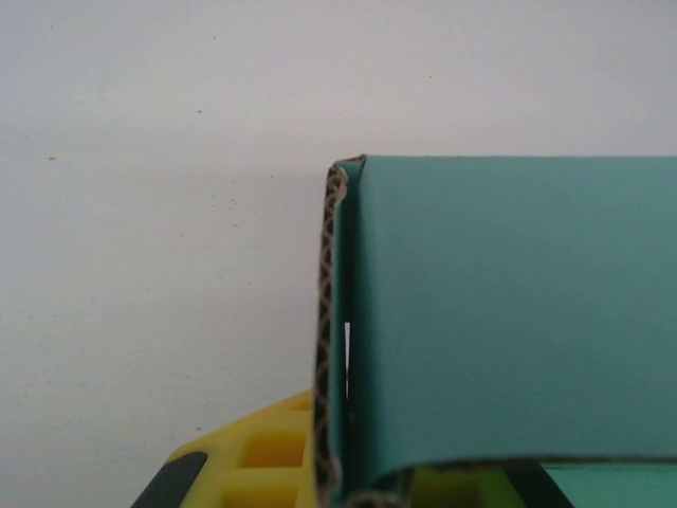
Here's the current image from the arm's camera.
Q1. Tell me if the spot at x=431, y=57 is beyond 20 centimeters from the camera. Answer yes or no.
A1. Yes

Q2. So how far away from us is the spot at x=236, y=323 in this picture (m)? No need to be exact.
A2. 0.19 meters

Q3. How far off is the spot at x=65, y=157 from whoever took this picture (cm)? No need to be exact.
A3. 22 centimeters

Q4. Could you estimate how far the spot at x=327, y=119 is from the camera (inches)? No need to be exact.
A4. 11 inches

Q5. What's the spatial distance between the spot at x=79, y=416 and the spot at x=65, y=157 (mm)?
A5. 139 millimeters

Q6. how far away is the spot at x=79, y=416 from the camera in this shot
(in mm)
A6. 164 millimeters

